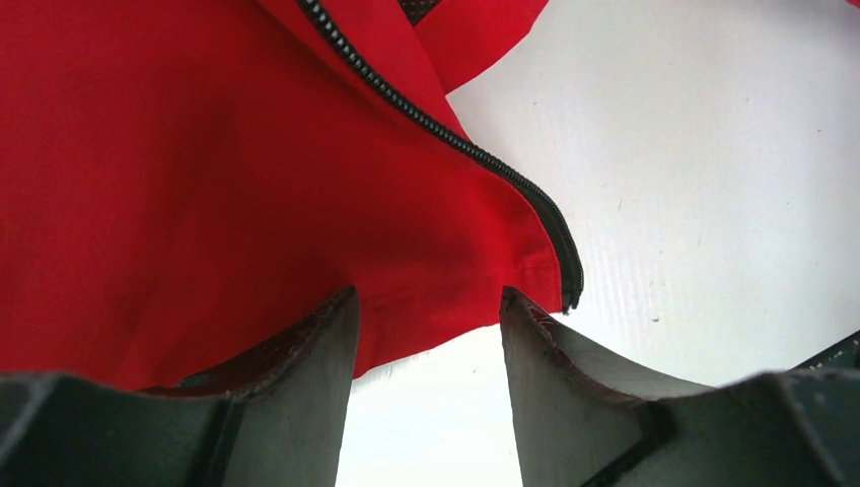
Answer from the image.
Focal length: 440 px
whats the distance gripper tips -> the red hem at (428,315)
In inches, please.
Answer:
0.5 inches
Forward distance along the gripper's pointing direction, fingertips to the dark zipper tape at (446,138)?
[A] 1.5 inches [B] 0.6 inches [C] 0.9 inches [D] 0.3 inches
Answer:
[A]
